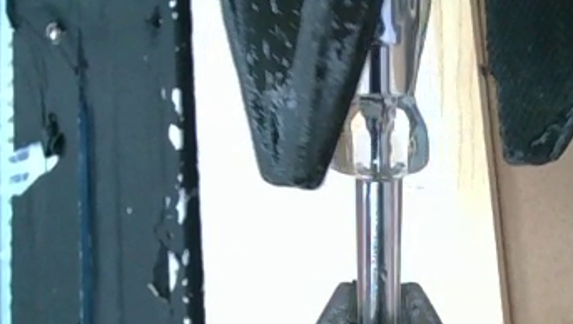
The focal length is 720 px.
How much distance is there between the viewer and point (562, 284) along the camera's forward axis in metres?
0.22

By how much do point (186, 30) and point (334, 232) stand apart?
128 millimetres

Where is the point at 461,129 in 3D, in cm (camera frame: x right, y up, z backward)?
(6.0, 1.1, -24.2)

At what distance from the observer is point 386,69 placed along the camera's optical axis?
0.10 m

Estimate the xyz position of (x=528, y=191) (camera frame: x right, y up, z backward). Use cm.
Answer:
(8.0, -1.0, -23.0)

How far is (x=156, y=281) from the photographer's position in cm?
33.6

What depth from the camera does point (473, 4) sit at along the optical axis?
249 millimetres

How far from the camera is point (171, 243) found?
0.33m

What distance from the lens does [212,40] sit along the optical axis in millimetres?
339

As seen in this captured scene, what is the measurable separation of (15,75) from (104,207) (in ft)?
0.33

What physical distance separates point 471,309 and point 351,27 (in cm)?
17.0

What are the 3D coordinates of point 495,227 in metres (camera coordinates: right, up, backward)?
(0.069, -0.022, -0.231)

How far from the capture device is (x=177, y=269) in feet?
1.08

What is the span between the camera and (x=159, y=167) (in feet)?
1.13

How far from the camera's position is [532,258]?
0.740ft

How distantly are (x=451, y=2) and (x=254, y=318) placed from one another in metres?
0.15
